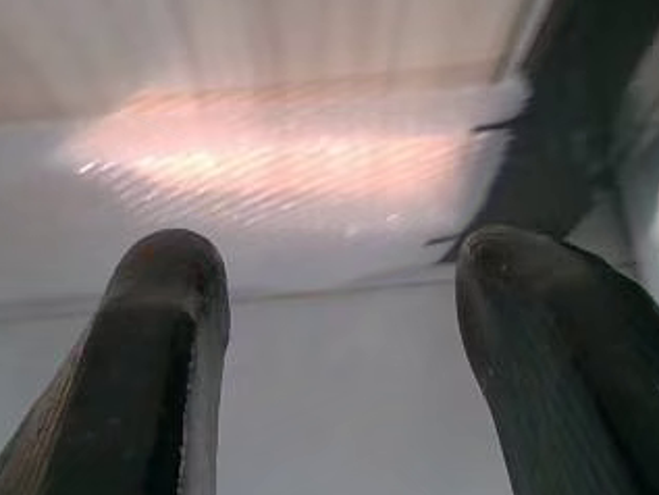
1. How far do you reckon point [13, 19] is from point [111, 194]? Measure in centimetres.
Looks like 16.5 centimetres.
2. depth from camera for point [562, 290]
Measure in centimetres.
8.0 centimetres from the camera.
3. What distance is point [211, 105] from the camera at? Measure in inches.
Depth: 16.2 inches.
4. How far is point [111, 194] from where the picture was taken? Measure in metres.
Roughly 0.480 metres from the viewpoint.
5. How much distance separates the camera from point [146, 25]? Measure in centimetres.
Maybe 34.6 centimetres.
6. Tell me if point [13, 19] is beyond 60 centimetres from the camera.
no
